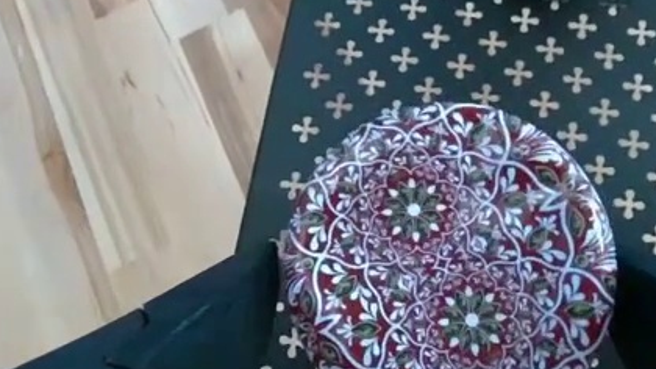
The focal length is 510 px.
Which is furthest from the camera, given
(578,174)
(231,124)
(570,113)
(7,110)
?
(7,110)

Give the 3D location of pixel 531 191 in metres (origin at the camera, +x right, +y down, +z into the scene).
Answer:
(0.035, 0.001, 0.084)

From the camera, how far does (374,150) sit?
0.305ft

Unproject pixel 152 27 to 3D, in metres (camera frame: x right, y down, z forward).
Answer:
(-0.105, -0.095, 0.321)

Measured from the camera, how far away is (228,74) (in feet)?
0.993

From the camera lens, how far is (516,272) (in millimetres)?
83

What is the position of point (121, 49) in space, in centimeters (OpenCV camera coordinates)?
(-12.3, -8.2, 32.3)

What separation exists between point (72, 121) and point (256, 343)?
10.69 inches

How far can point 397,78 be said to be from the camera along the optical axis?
0.445 ft

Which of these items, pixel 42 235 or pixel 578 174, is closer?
pixel 578 174

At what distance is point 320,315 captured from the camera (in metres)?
0.091

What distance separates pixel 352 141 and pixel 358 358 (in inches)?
1.52

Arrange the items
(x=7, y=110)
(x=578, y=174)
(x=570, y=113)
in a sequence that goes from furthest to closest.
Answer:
(x=7, y=110) > (x=570, y=113) > (x=578, y=174)

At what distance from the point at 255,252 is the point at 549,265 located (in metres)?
0.055

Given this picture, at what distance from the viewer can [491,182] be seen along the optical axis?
0.086m

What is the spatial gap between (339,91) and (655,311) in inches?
3.64

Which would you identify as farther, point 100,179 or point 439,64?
point 100,179

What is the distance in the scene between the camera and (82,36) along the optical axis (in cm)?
33.1

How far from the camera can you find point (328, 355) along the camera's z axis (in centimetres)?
9.0

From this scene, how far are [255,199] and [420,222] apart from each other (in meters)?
0.062

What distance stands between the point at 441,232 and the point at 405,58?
6.5 centimetres

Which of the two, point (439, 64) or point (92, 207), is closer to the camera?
point (439, 64)

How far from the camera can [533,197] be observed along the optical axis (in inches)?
3.31
